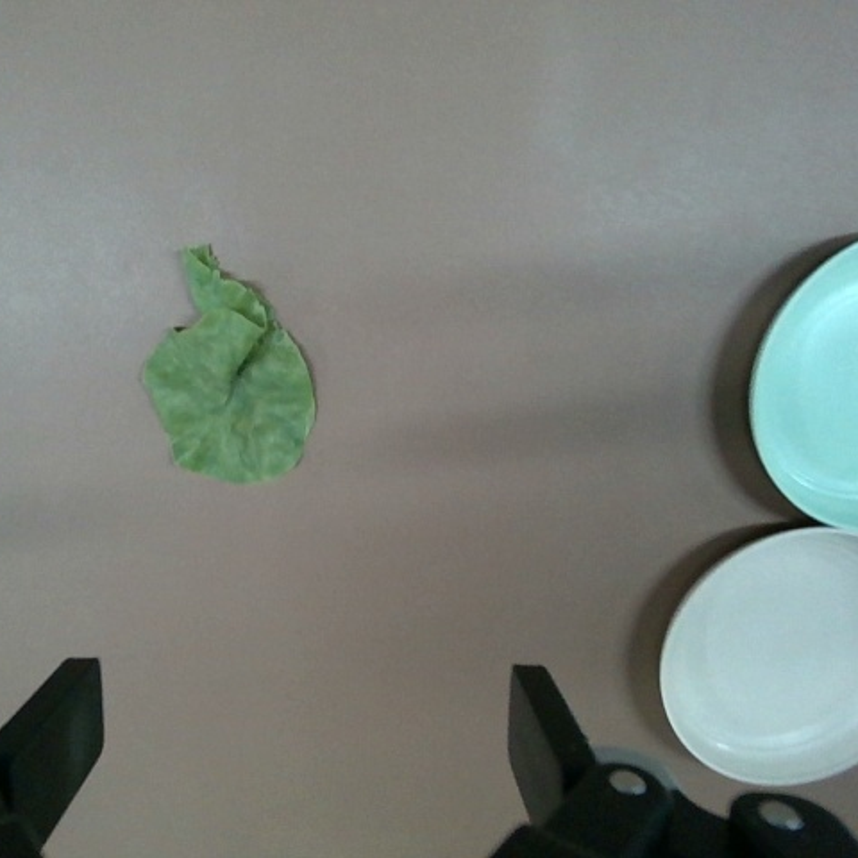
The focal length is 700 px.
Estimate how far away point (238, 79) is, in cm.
40.2
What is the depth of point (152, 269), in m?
0.424
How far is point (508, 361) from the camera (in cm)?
44.7
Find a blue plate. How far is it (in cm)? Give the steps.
Pixel: (835, 367)
Endpoints: (833, 256), (833, 524)
Span in the image = 524 − 256 = 268 px
Actual span ≈ 17.4 cm
Distance = focal length × actual span / span in the image = 700 × 17.4 / 268 = 45.4 cm
